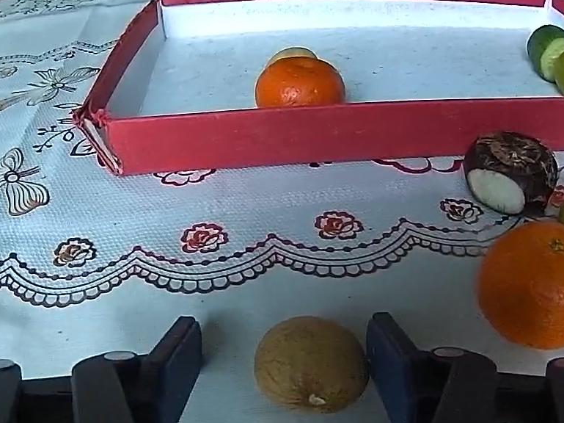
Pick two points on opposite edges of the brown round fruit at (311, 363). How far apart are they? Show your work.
Physical size ≈ 2.7 cm
Opposite edges: (306, 410), (317, 317)
Size in the image = √((317 − 306)² + (410 − 317)²) = 94 px
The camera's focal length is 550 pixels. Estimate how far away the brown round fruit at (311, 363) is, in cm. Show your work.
Depth = focal length × physical size ÷ size in the image = 550 × 2.7 ÷ 94 = 15.8 cm
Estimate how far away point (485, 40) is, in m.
0.375
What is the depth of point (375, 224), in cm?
21.8
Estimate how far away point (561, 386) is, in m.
0.084
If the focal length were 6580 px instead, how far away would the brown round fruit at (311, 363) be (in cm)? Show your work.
Depth = focal length × physical size ÷ size in the image = 6580 × 2.7 ÷ 94 = 189.0 cm
